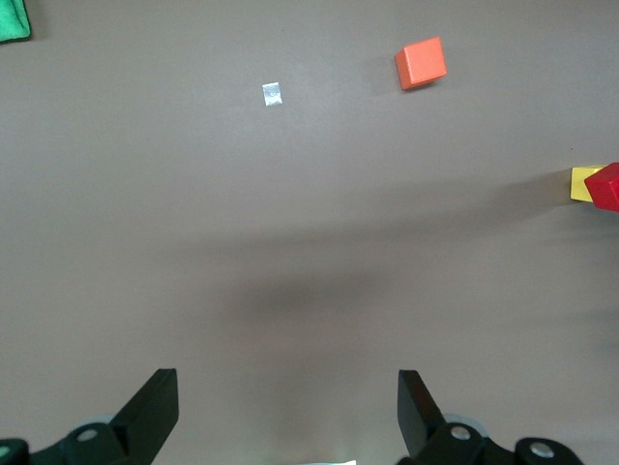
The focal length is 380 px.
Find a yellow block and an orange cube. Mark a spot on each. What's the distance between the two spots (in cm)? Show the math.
Yellow block: pixel (582, 183), depth ≈ 56.4 cm
Orange cube: pixel (421, 62), depth ≈ 49.2 cm
Difference in the image plane ≈ 30.6 cm
Depth difference = 56.4 - 49.2 = 7.2 cm
Straight-line distance = √(difference in the image plane² + depth difference²) = √(30.6² + 7.2²) = 31.4 cm
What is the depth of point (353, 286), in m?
0.607
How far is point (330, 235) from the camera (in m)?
0.588
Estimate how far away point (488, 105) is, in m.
0.554
